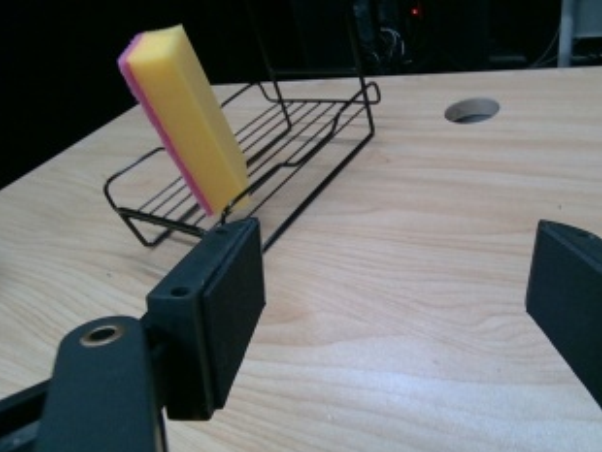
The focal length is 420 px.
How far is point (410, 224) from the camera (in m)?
0.290
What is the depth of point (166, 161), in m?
0.474
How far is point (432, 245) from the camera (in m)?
0.269
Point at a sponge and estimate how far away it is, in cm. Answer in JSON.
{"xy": [158, 63], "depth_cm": 22.5}
